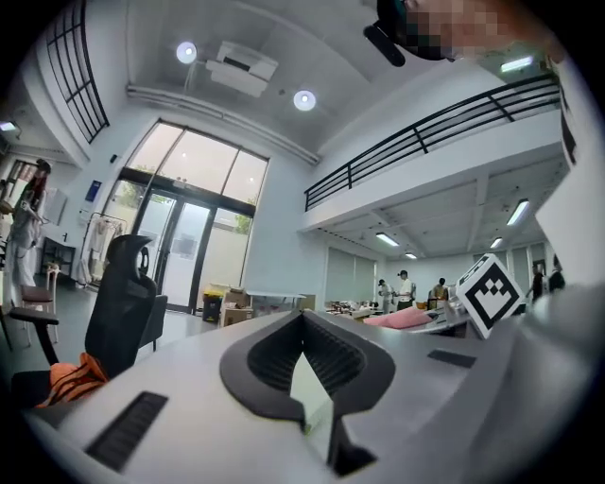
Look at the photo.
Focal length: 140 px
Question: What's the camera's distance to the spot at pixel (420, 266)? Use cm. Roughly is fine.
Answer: I'd say 516 cm.

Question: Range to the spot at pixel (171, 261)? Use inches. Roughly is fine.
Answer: It's about 92 in away.

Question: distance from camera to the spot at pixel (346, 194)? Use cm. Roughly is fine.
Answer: 266 cm from the camera.

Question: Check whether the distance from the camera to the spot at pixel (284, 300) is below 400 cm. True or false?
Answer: True

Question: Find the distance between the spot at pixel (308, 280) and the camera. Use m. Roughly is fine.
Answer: Approximately 3.91 m.

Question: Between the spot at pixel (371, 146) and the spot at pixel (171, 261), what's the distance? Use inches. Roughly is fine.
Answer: 193 in or so.

